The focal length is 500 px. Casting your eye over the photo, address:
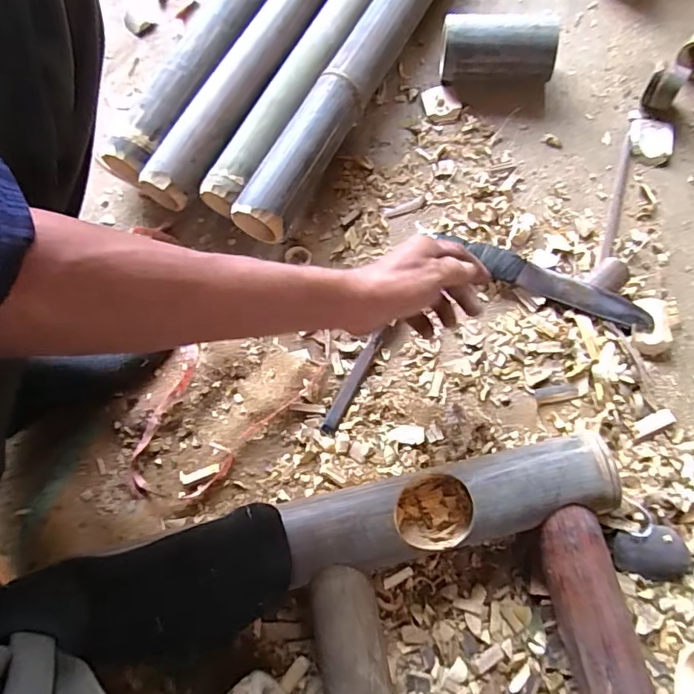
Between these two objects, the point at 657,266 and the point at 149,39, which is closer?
the point at 657,266

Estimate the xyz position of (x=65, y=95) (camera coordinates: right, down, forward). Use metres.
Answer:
(-0.183, -0.165, 0.335)

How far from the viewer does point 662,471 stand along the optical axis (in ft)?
1.637

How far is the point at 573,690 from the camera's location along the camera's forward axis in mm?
463

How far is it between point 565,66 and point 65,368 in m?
0.709

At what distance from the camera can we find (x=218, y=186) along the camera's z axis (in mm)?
561

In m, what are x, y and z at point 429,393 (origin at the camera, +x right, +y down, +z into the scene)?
(0.092, 0.051, 0.553)

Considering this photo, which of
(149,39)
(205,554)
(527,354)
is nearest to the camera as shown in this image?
(205,554)

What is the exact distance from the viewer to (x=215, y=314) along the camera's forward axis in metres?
0.359

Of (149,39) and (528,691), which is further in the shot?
(149,39)

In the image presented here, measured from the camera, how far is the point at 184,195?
588 millimetres

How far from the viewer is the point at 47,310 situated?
0.308m

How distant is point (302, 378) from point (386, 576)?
0.701 ft

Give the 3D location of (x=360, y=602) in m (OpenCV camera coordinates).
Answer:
(0.013, 0.221, 0.452)

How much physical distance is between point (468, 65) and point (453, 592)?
0.603 metres

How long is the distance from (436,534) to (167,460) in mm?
288

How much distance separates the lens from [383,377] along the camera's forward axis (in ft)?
1.843

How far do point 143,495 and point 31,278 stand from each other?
1.047ft

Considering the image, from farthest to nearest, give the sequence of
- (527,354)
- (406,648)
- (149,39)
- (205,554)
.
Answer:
(149,39), (527,354), (406,648), (205,554)

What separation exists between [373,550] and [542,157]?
50.1 centimetres

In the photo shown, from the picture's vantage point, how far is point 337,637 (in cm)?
43.5

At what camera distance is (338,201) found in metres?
0.620
